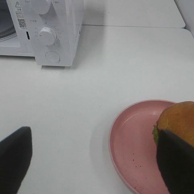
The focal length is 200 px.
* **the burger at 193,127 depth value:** 295mm
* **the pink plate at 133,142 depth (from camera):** 385mm
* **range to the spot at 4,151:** 86mm
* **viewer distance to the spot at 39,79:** 508mm
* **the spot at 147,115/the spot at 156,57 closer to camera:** The spot at 147,115
